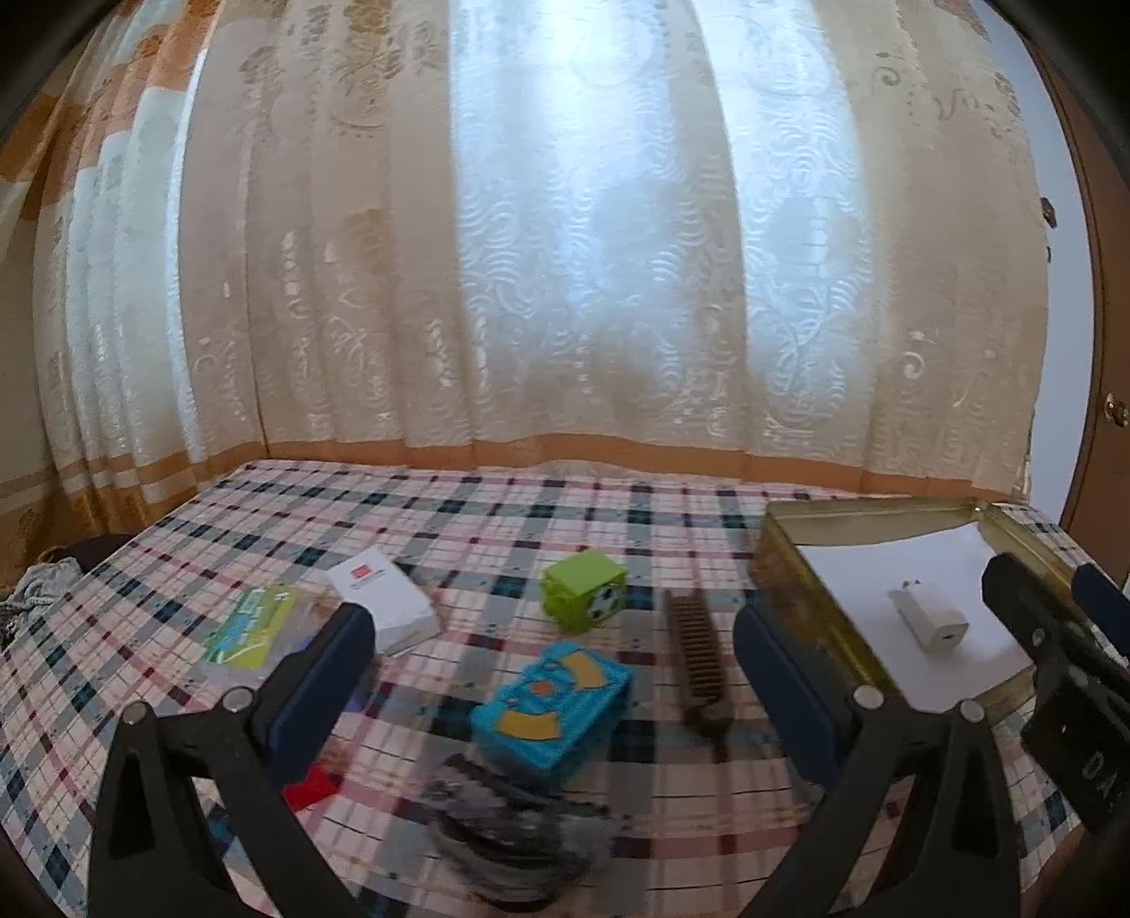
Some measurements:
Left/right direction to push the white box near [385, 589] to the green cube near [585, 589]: right.
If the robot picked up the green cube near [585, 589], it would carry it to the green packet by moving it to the left in the frame.
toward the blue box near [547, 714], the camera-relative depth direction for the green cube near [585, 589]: closer
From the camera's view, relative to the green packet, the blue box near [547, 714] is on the right.
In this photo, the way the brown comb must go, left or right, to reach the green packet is left.
